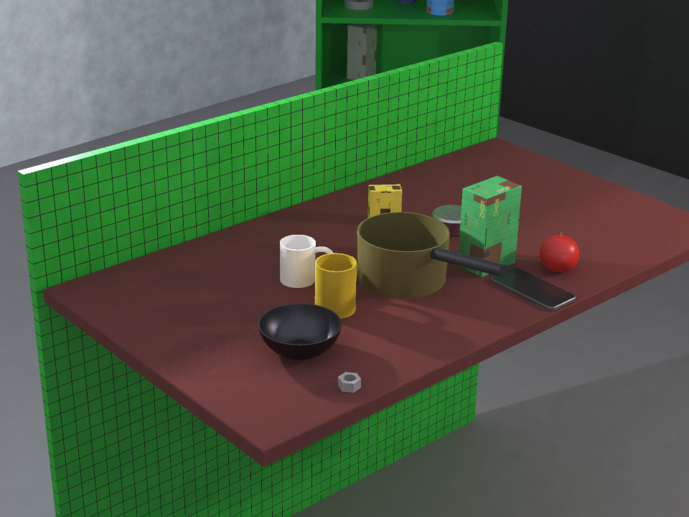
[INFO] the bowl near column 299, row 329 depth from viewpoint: 2.14 meters
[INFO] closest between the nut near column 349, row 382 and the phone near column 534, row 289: the nut
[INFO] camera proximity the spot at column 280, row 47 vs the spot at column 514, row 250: the spot at column 514, row 250
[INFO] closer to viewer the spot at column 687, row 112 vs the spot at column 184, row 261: the spot at column 184, row 261
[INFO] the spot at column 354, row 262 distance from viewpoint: 2.20 meters
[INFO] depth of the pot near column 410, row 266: 2.24 meters
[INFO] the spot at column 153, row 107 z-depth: 5.31 meters
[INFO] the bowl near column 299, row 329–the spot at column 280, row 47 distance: 3.74 meters
